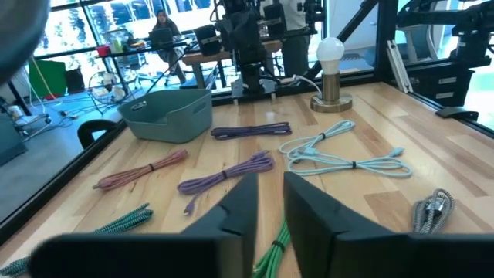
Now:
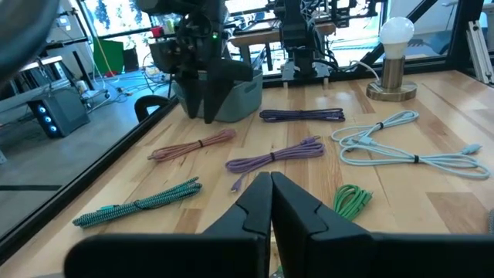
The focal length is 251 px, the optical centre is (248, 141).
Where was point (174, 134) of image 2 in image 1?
[123, 160]
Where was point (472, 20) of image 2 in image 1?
[390, 39]
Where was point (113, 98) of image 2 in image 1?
[55, 123]
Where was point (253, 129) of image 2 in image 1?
[205, 148]
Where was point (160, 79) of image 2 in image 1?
[110, 99]
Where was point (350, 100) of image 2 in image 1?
[295, 113]
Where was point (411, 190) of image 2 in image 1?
[351, 194]
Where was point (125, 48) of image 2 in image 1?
[68, 68]
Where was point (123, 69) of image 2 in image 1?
[66, 91]
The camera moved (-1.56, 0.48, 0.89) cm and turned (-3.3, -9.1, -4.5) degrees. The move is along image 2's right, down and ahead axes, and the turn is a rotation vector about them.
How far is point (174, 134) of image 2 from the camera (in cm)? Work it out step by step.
In image 1: (123, 160)
Lens distortion: small
Corrected for the turn = (123, 160) rotated by (3.3, 9.1, 4.5) degrees = (169, 137)
Disparity in x = 169 - 174 = -5 px, too small to triangulate
Depth ~ 53.8 cm
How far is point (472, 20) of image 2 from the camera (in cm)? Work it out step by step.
In image 1: (390, 39)
Lens distortion: small
Corrected for the turn = (390, 39) rotated by (3.3, 9.1, 4.5) degrees = (463, 23)
Disparity in x = 463 - 472 = -9 px, too small to triangulate
Depth ~ 54.4 cm
